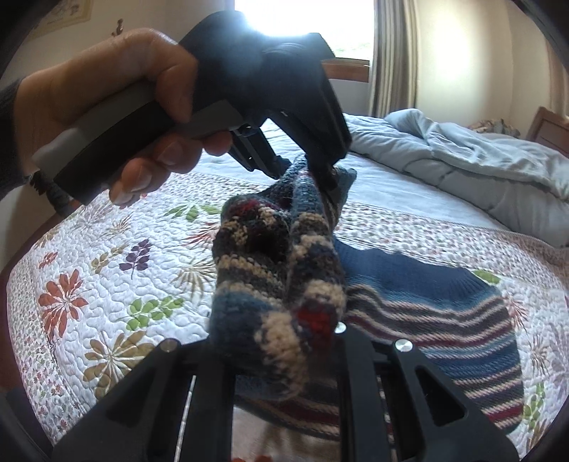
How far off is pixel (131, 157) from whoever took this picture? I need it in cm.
8.2 centimetres
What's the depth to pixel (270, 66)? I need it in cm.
8.7 centimetres
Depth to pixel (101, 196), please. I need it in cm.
54.0 centimetres
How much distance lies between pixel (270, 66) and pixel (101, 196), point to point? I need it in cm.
76.6 centimetres
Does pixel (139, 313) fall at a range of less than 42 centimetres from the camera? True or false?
true
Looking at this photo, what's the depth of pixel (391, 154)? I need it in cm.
66.5 centimetres
